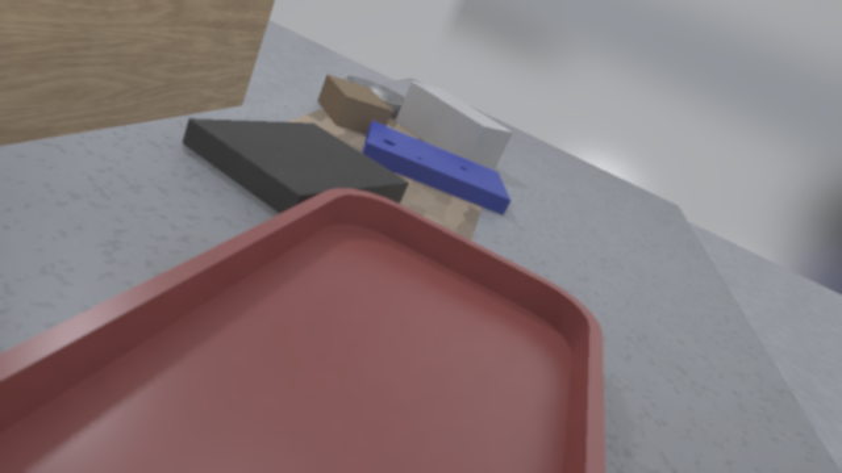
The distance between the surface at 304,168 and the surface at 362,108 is 242 mm.
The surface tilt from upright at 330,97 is 0 degrees.
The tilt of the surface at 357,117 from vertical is 0 degrees.
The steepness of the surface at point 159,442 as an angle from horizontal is 0 degrees.
